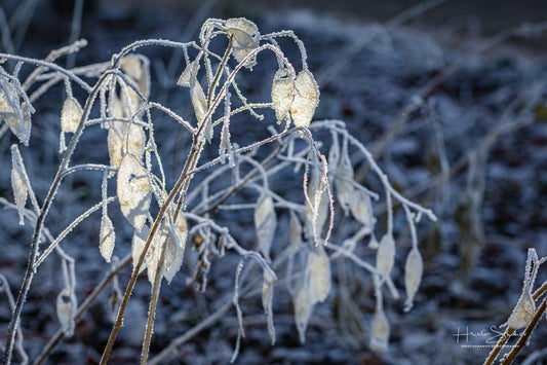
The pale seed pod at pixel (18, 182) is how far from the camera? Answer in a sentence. From the viewpoint of this photo, the pale seed pod at pixel (18, 182) is 56.5 cm away.
